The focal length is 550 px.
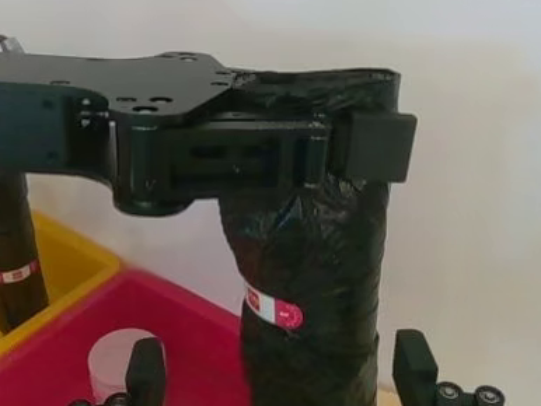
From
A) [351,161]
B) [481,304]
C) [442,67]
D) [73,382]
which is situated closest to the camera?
[351,161]

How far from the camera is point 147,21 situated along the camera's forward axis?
1.143 ft

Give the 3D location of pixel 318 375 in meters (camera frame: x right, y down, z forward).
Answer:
(0.016, 0.057, 0.179)

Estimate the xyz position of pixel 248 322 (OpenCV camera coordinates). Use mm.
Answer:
(-7, 41, 186)

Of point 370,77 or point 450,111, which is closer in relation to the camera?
point 370,77

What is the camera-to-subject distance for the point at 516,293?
0.290m

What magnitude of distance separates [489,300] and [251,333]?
171mm

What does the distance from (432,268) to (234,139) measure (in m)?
0.214

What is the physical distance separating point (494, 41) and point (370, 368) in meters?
0.157

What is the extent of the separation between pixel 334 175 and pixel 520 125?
0.487ft

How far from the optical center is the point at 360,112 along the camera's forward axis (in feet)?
0.474

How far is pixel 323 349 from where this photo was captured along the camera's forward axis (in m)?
0.175

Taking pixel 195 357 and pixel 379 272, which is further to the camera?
pixel 195 357

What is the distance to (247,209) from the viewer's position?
0.158 m

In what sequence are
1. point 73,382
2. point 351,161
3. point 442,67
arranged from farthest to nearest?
point 73,382 → point 442,67 → point 351,161

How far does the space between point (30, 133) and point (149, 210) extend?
0.138 feet

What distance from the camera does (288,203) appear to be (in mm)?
153

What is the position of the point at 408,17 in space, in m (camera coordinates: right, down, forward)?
(0.065, -0.087, 0.264)

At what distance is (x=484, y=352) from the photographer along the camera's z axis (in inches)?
12.40

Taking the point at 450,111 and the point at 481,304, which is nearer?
the point at 450,111

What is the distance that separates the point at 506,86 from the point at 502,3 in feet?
0.117

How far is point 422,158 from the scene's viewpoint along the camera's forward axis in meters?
0.289

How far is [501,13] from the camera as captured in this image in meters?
0.242
